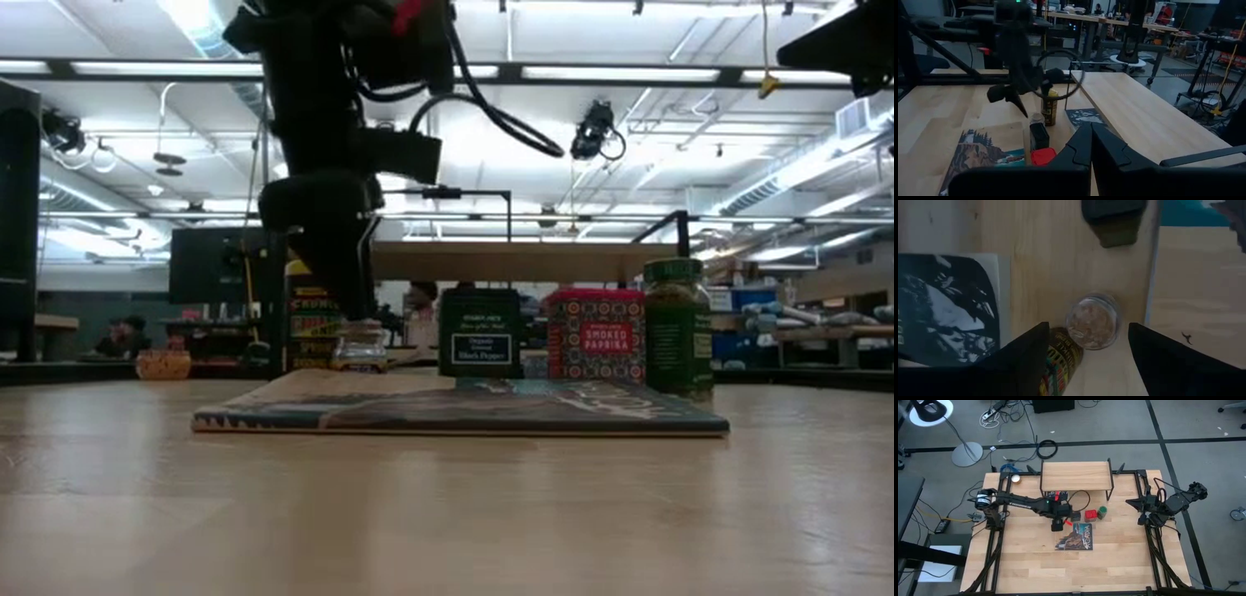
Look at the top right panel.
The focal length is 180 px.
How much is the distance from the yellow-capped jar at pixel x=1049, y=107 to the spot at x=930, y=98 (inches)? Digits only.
16.5
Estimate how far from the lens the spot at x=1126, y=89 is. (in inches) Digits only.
19.5
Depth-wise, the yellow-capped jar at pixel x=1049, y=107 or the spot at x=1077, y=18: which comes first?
yellow-capped jar at pixel x=1049, y=107
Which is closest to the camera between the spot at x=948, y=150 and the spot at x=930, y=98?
spot at x=948, y=150
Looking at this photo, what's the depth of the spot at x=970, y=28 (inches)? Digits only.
40.4
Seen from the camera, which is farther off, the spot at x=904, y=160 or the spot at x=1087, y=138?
spot at x=904, y=160
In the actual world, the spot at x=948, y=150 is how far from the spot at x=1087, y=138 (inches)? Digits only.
18.1
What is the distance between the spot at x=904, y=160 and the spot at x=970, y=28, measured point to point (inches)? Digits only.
34.7
